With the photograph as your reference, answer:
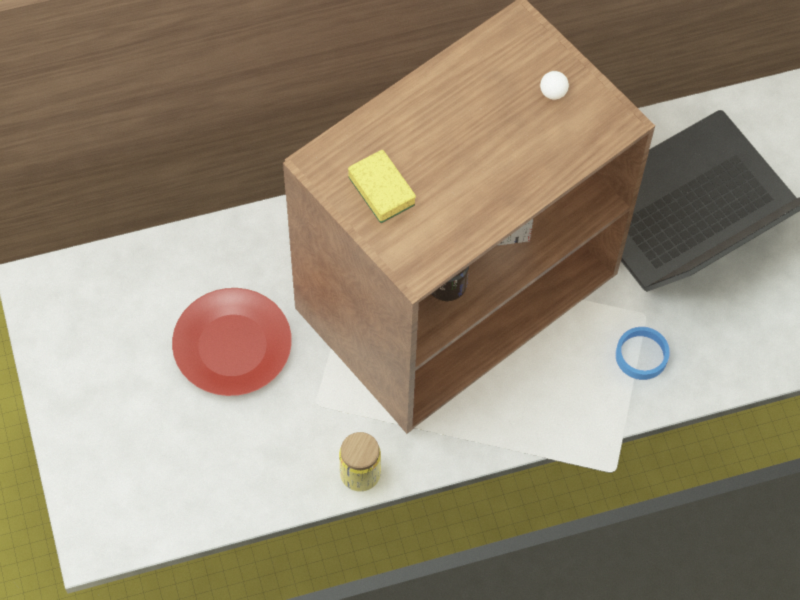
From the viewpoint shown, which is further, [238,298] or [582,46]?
[582,46]

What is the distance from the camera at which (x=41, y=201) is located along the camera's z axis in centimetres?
346.1

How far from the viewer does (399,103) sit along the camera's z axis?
2.904 meters

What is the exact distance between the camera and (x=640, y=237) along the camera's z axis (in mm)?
3357

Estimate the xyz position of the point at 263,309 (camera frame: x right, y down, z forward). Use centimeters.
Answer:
(-23.8, 1.7, 328.2)

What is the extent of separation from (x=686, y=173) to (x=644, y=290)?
251mm

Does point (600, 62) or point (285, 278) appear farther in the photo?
point (600, 62)

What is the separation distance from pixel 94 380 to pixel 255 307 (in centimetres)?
30.5

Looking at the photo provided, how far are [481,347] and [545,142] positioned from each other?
0.506 meters

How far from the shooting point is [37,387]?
10.577ft

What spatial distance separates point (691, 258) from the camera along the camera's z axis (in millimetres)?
3340

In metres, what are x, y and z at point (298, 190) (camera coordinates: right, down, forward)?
(-0.155, -0.167, 2.873)

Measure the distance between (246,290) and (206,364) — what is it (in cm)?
15.1

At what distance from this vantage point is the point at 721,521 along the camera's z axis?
2.802m

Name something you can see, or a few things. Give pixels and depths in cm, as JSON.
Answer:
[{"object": "laptop", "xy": [701, 202], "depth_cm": 339.1}, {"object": "sponge", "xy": [381, 186], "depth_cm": 280.3}]

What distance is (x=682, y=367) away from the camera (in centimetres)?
325.8

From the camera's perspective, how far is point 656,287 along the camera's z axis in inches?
128.49

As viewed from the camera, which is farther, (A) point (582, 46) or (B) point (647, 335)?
(A) point (582, 46)
